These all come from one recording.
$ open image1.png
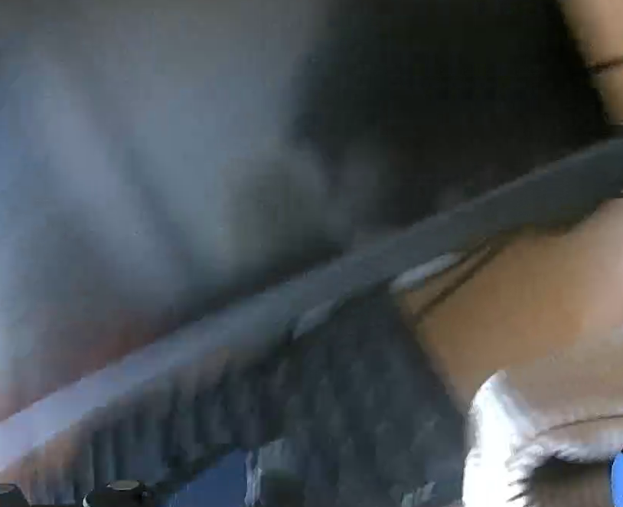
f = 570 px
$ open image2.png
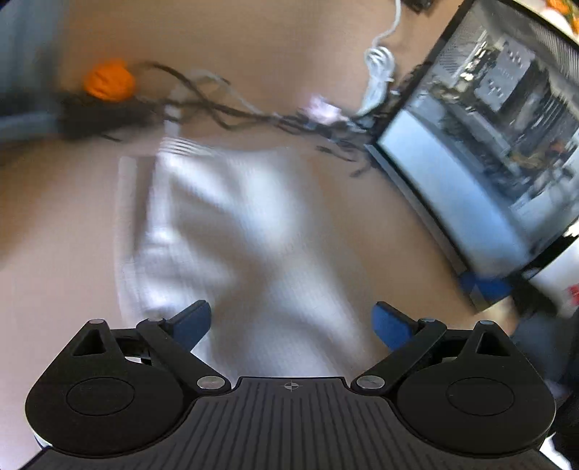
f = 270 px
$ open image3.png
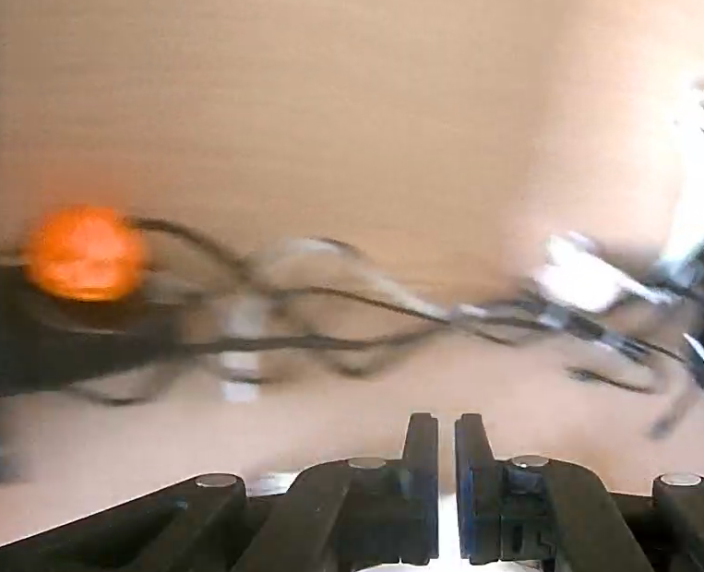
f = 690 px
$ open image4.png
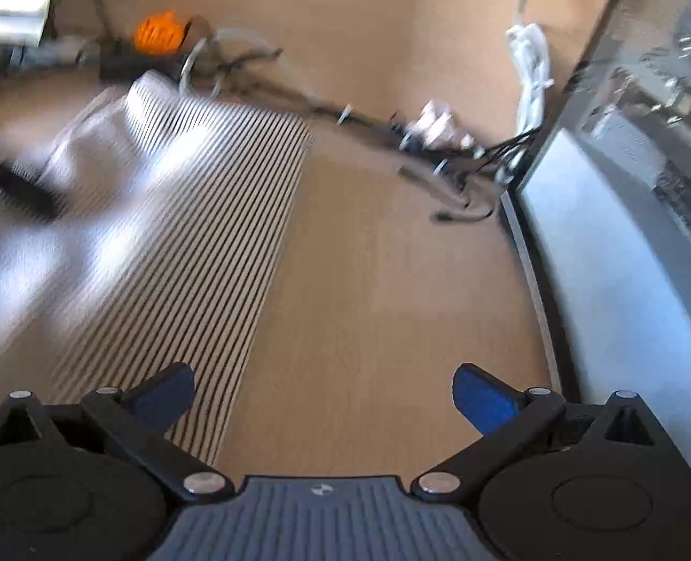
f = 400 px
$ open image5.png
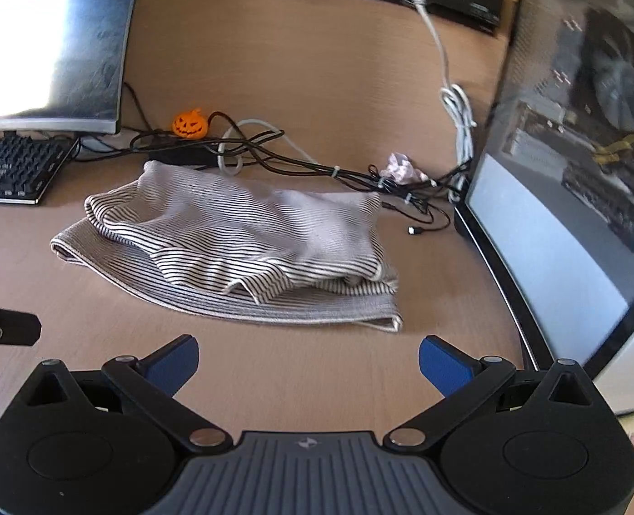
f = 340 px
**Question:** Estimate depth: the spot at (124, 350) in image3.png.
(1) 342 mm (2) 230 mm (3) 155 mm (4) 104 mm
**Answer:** (1)

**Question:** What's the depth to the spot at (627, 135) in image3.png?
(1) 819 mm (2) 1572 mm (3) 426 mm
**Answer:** (3)

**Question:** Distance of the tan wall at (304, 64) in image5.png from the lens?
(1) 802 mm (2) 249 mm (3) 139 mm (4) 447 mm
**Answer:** (4)

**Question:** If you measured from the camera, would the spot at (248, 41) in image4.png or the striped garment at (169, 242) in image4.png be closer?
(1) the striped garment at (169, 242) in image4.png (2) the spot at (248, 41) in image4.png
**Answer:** (1)

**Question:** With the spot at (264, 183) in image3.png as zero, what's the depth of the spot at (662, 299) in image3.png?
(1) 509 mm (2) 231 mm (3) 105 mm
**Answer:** (3)

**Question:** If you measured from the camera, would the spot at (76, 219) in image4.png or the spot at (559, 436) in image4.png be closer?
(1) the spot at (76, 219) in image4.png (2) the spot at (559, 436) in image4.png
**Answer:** (2)

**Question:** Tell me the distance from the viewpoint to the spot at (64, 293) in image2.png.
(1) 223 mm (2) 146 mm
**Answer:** (2)

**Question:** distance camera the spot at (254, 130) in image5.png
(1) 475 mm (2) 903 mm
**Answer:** (1)

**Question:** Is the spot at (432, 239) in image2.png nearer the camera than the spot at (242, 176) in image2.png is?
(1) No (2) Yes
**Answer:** (1)

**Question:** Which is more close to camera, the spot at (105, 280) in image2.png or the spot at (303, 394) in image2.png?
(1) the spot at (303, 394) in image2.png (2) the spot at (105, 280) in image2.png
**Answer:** (1)

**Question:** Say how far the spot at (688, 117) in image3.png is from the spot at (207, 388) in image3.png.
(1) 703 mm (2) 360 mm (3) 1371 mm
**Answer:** (2)

